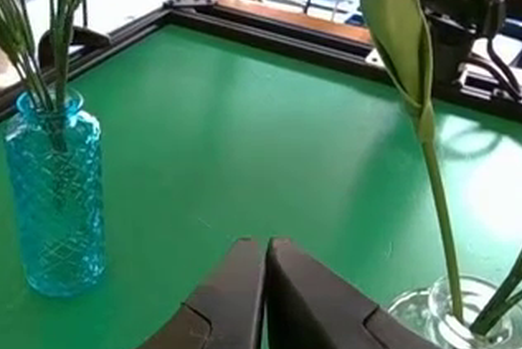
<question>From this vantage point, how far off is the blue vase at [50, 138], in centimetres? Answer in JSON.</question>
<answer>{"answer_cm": 27.8}</answer>
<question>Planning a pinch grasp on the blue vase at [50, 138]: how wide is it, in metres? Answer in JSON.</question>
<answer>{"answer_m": 0.049}</answer>
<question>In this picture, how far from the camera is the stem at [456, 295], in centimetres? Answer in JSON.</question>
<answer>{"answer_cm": 24.3}</answer>
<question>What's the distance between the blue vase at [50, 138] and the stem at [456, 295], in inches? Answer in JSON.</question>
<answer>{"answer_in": 8.3}</answer>
